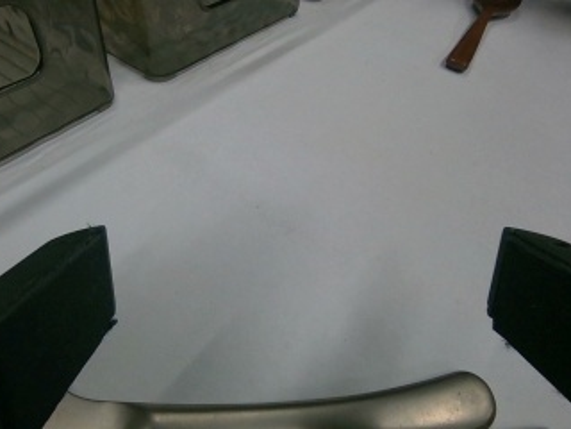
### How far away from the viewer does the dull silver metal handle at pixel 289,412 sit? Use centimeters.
11.5

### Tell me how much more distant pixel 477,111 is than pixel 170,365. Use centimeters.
12.8

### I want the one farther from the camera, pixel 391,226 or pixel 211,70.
pixel 211,70

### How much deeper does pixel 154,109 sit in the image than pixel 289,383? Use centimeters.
7.8

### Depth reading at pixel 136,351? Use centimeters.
12.4

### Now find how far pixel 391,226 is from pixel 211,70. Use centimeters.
14.5

